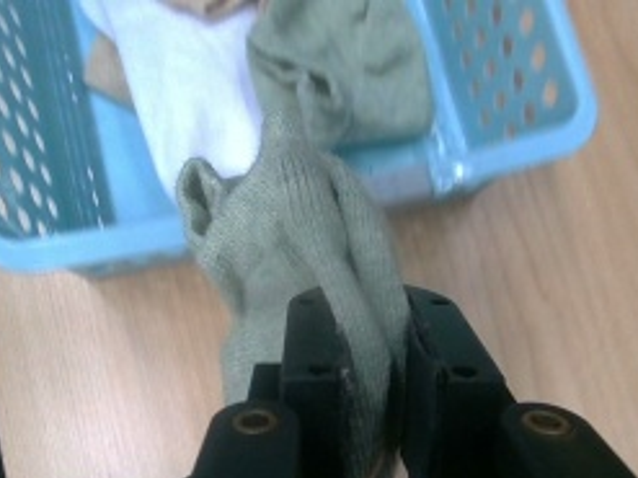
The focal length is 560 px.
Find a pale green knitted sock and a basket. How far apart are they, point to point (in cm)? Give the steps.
Pale green knitted sock: at (337, 60), depth ~ 23.7 cm
Basket: at (68, 207), depth ~ 24.6 cm
Difference in the image plane ~ 13.2 cm
Depth difference = 24.6 - 23.7 = 0.9 cm
Distance = sqrt(difference in the image plane**2 + depth difference**2) = sqrt(13.2**2 + 0.9**2) = 13.2 cm
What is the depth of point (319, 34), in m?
0.236
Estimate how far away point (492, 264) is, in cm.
27.1
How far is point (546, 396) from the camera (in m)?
0.264
